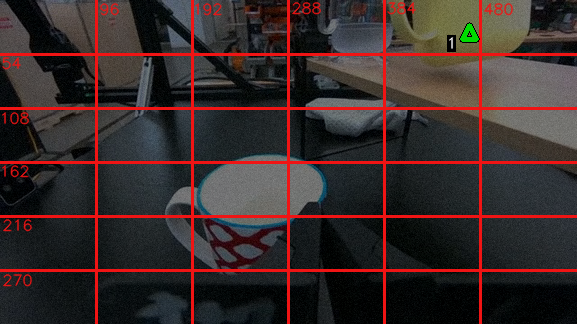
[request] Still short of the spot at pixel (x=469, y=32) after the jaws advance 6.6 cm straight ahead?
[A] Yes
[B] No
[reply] [A]
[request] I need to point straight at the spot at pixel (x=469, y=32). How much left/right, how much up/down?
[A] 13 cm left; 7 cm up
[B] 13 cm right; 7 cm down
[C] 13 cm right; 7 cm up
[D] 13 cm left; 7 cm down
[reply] [C]
